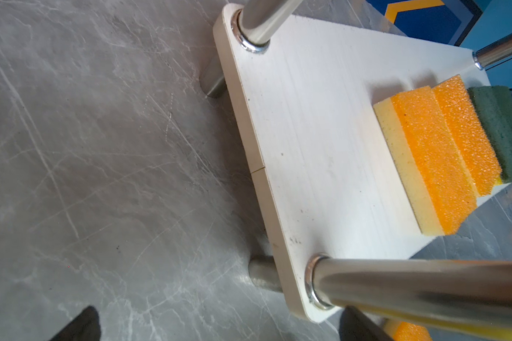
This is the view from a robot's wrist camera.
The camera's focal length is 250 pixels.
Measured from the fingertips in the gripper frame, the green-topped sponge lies 34.2 cm to the right, 1.9 cm up and 24.9 cm forward.
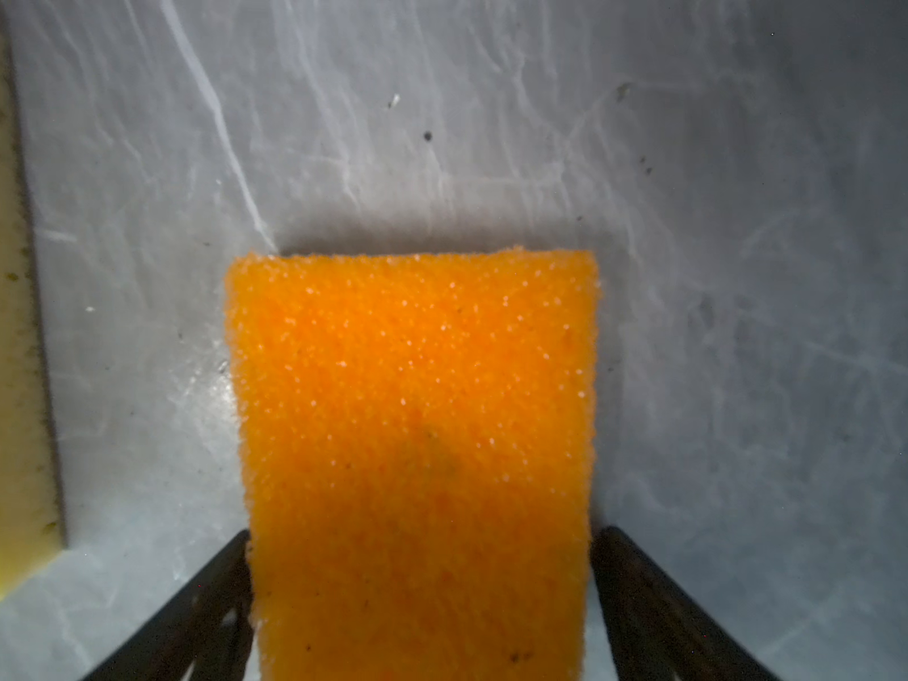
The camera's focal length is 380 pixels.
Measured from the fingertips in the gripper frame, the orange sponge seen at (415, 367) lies 0.5 cm to the left, 5.1 cm up and 0.1 cm back.
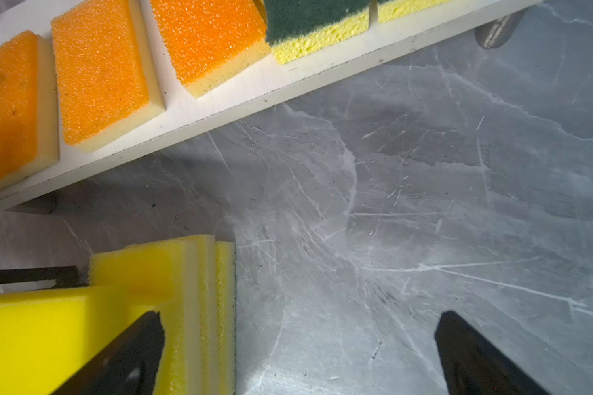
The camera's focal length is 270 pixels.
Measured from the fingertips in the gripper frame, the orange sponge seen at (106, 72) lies 14.7 cm to the left, 6.0 cm up and 14.5 cm forward.
